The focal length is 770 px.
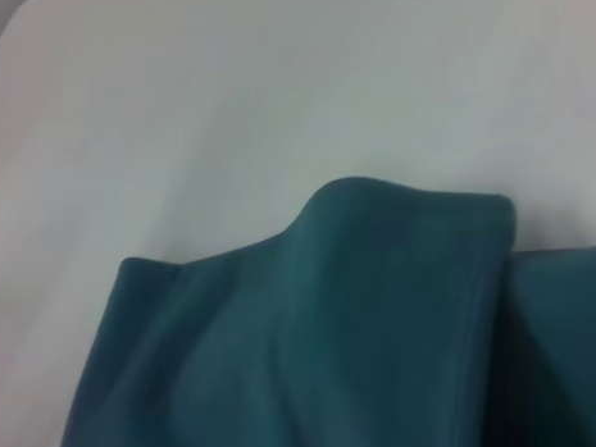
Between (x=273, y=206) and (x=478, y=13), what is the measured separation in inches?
5.22

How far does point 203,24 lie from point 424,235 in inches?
12.56

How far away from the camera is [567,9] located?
1.069 feet

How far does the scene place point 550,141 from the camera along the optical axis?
0.974 ft

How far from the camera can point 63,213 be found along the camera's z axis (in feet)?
1.76

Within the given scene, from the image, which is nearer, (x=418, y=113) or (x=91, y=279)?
(x=418, y=113)

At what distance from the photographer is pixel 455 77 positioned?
349mm

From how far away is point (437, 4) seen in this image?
38.3cm

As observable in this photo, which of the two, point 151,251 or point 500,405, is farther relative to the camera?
point 151,251

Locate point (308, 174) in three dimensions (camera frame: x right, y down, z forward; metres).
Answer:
(0.005, -0.024, 0.383)

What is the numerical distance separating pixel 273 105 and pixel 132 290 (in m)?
0.14

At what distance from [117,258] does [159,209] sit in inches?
1.54

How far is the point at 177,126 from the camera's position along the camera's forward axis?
492 millimetres

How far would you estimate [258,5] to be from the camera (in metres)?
0.50

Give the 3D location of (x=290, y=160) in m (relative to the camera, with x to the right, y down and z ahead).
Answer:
(-0.004, -0.032, 0.398)

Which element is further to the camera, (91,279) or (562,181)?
(91,279)

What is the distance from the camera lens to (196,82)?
504 millimetres
